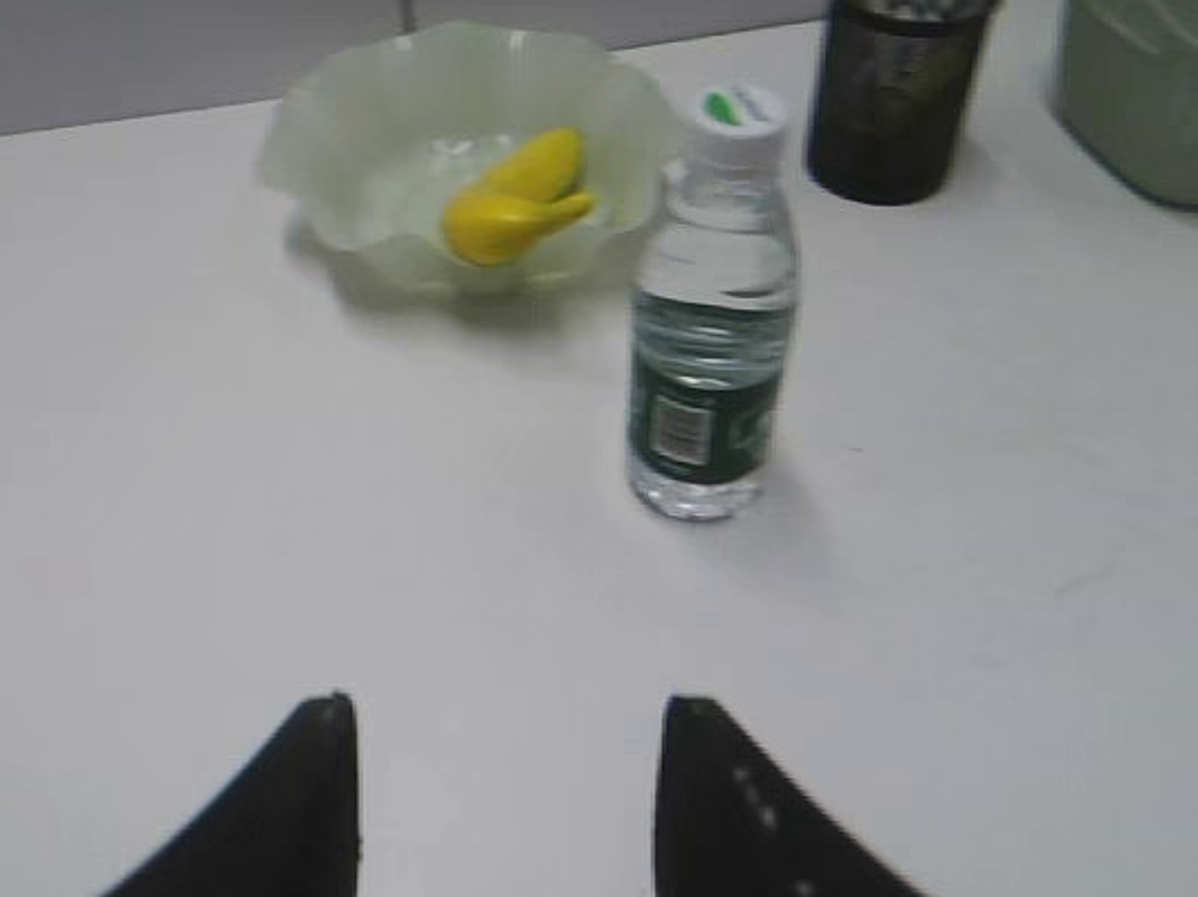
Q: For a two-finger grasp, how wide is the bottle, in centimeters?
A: 5.6
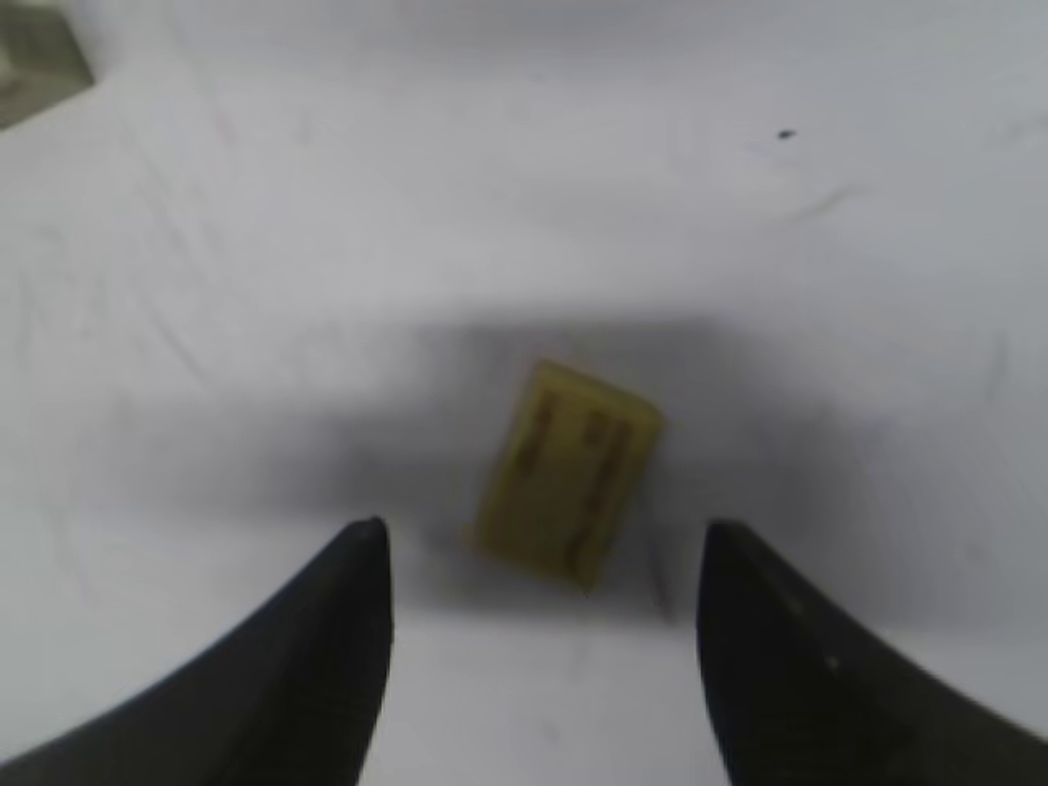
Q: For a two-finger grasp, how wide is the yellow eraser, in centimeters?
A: 2.4
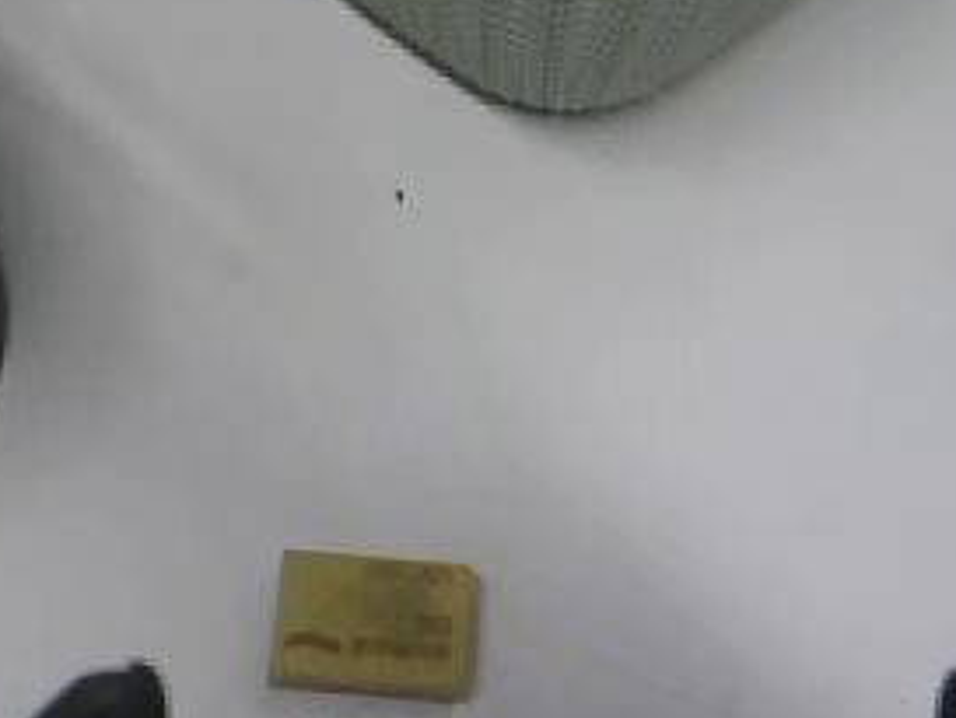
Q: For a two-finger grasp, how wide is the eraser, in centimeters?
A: 2.2
